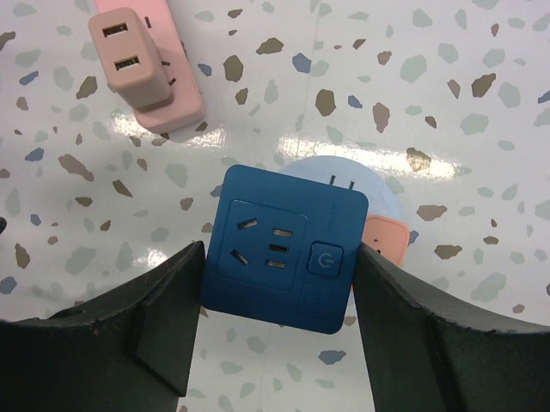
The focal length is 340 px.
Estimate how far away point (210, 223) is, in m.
0.250
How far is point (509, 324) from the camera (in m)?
0.060
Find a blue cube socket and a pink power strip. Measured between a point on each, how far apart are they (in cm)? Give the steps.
Blue cube socket: pixel (285, 242), depth ≈ 13.3 cm
Pink power strip: pixel (184, 111), depth ≈ 21.9 cm
Difference across the image ≈ 10.1 cm
Depth difference = 21.9 − 13.3 = 8.6 cm
Distance = √(difference across the image² + depth difference²) = √(10.1² + 8.6²) = 13.3 cm
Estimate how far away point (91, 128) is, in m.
0.251
